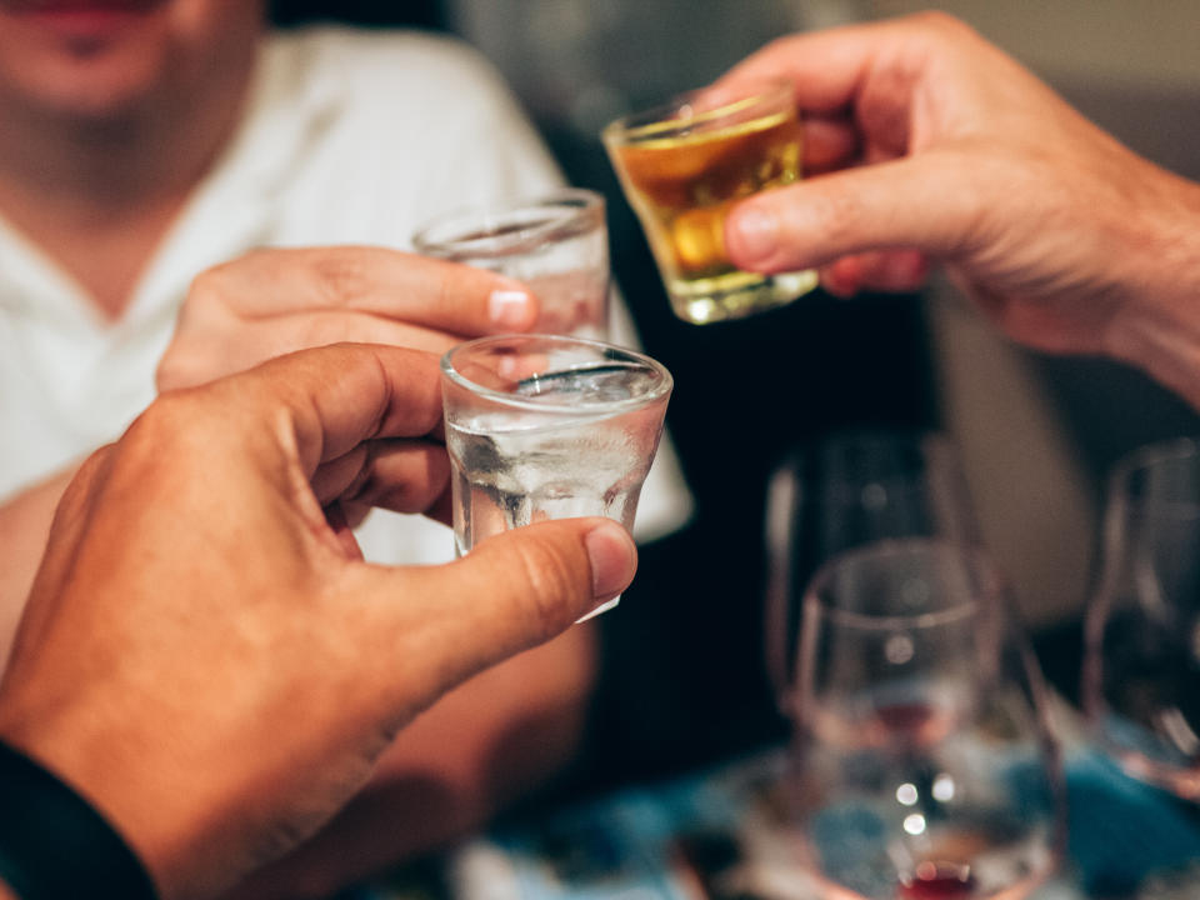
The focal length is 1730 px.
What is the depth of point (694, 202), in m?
0.451
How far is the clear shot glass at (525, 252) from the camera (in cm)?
42.7
